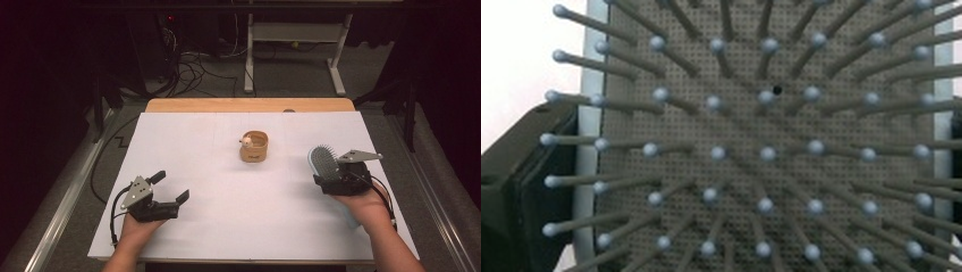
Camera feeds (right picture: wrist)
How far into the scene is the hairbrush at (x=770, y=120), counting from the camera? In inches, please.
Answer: 3.3 in
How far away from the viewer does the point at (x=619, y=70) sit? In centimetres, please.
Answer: 8.2 cm
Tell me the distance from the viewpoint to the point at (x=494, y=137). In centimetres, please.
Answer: 17.9 cm
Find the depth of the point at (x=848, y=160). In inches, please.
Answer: 3.3 in
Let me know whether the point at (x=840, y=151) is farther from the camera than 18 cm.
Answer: no
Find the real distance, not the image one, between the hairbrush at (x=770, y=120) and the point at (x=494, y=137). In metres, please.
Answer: 0.136 m
